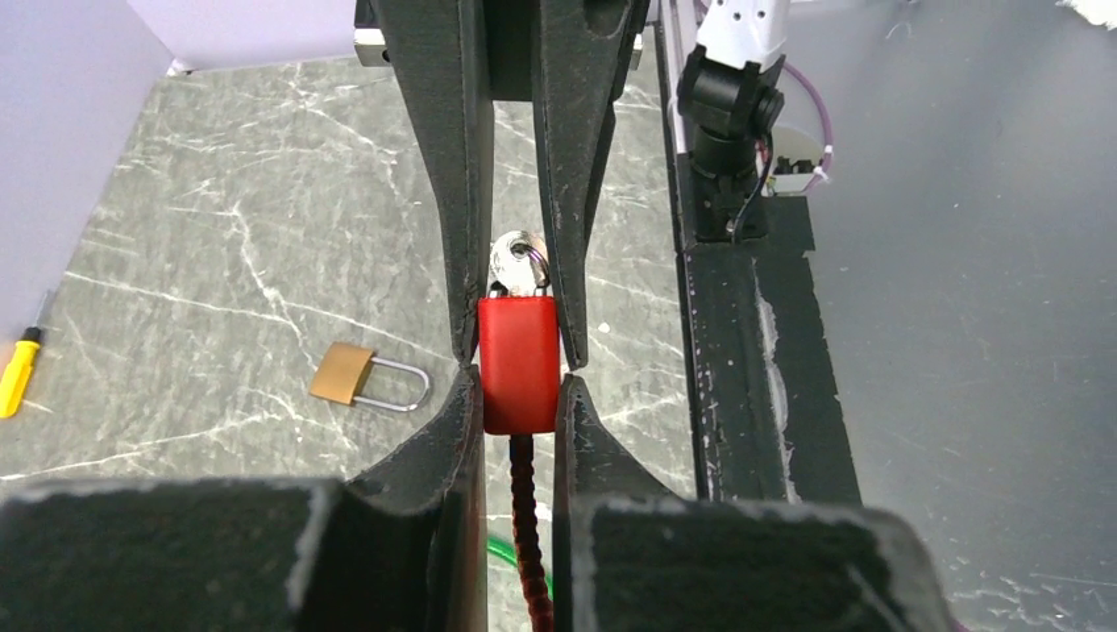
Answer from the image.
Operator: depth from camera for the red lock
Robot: 12.5 centimetres
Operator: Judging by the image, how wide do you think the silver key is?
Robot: 1.3 centimetres
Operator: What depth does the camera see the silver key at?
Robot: 13.1 centimetres
